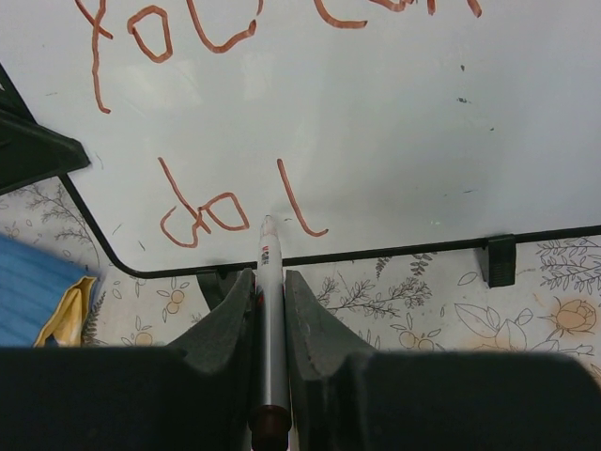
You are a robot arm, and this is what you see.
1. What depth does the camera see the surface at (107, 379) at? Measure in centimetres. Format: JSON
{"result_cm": 3}
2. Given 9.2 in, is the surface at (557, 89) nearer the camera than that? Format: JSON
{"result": true}
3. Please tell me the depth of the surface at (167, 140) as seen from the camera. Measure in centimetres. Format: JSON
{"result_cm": 20}
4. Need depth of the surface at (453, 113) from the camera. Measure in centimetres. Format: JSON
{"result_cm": 18}
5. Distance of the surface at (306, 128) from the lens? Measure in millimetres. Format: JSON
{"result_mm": 191}
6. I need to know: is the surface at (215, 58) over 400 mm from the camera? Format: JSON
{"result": false}
